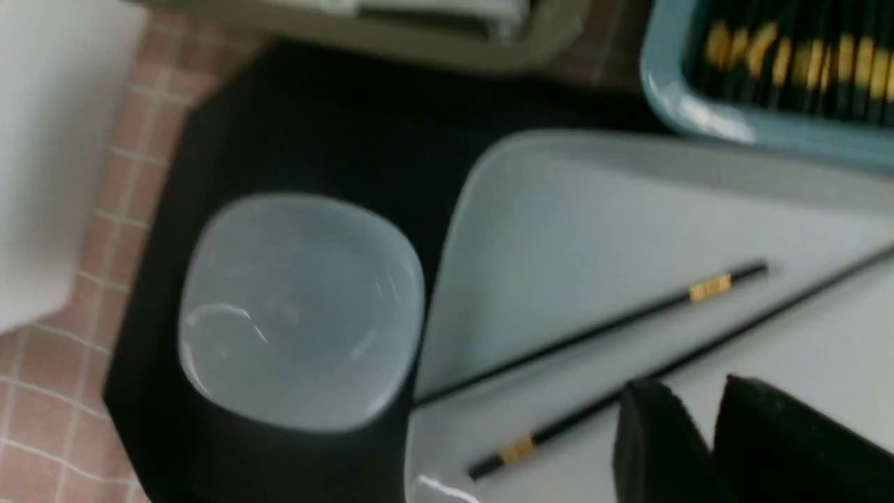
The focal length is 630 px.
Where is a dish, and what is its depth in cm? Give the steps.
Pixel: (302, 309)
Opposite edges: (185, 282), (418, 340)
Apparent size = √((418 − 185)² + (340 − 282)²) = 240 px
Physical size ≈ 13.1 cm
Depth = focal length × physical size ÷ apparent size = 630 × 13.1 ÷ 240 = 34.4 cm
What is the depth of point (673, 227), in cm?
31.3
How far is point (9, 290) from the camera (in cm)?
32.7
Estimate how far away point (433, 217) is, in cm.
34.4
